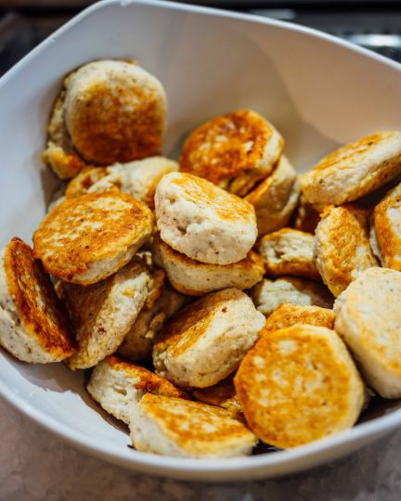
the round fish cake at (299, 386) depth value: 0.37m
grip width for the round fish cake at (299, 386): 0.05m
